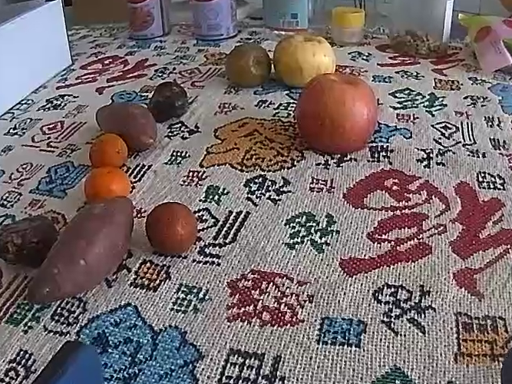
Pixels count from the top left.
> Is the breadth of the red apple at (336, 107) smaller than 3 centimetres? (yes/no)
no
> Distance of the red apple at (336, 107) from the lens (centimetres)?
34.3 centimetres.
